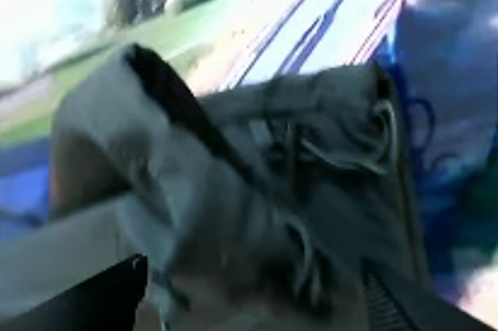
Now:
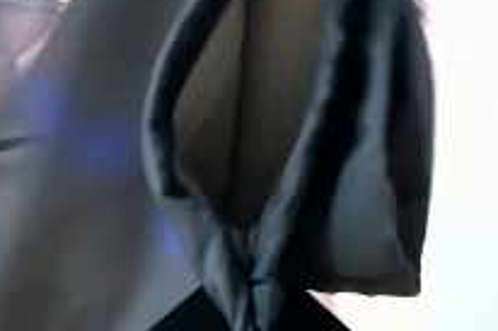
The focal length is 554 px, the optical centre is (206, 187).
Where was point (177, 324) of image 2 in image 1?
on the gripper
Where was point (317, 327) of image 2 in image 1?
on the gripper
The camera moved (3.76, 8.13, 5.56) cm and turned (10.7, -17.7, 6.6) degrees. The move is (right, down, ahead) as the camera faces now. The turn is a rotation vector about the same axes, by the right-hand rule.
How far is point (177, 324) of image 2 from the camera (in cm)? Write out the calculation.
In image 1: it moves with the camera, so can't triangulate
Depth by eye ~ 11.7 cm
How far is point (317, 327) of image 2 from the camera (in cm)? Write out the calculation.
In image 1: it moves with the camera, so can't triangulate
Depth by eye ~ 11.5 cm
